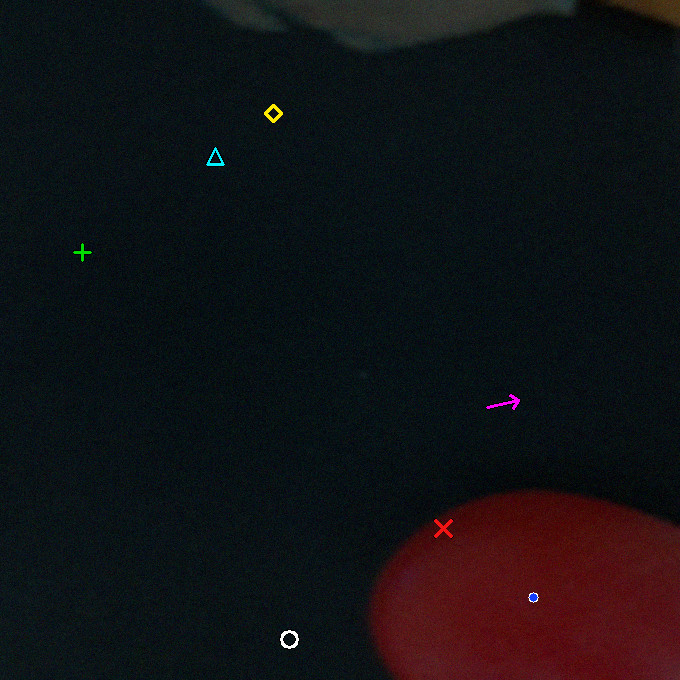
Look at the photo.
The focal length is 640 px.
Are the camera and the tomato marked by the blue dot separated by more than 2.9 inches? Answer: yes
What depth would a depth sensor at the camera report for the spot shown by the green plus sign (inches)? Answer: 8.0
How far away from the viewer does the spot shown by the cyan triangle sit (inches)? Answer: 7.2
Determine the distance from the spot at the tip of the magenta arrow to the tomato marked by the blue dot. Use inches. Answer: 1.9
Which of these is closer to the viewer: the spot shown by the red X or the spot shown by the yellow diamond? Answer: spot shown by the red X
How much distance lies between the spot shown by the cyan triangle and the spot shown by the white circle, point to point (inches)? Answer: 5.4
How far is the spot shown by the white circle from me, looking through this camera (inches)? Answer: 7.2
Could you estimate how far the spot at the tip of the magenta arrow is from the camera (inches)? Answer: 6.2
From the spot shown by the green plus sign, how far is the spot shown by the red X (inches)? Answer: 4.8
